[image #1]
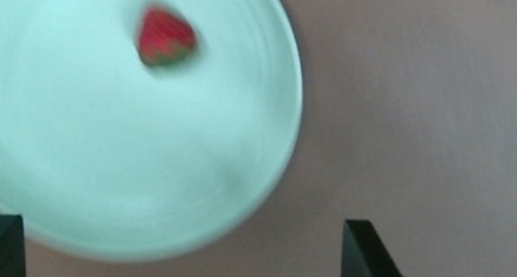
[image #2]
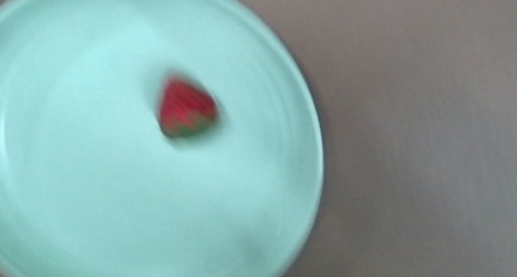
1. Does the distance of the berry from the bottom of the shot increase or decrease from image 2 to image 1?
increase
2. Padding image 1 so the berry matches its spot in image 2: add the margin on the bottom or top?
top
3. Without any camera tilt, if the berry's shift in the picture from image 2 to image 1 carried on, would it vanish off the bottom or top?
top
